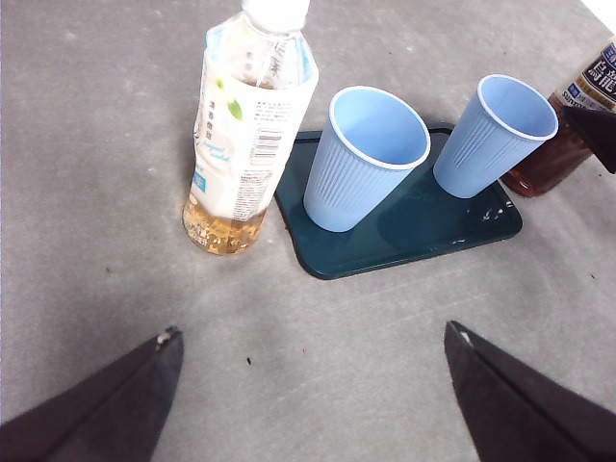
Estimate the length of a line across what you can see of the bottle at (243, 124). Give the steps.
Physical size ≈ 6.1 cm
Edge pixels: (196, 118), (296, 131)
Apparent size = √((296 - 196)² + (131 - 118)²) = 101 px
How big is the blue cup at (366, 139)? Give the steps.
Physical size ≈ 11.8 cm
Edge pixels: (303, 200), (405, 103)
Apparent size = √((405 - 303)² + (200 - 103)²) = 141 px
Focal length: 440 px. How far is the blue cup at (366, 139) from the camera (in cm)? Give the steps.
Depth = focal length · physical size / apparent size = 440 · 11.8 / 141 = 36.8 cm
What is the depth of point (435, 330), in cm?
38.0
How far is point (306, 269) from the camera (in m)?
0.369
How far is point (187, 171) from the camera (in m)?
0.387
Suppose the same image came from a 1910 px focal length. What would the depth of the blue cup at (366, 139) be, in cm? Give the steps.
Depth = focal length · physical size / apparent size = 1910 · 11.8 / 141 = 159.8 cm
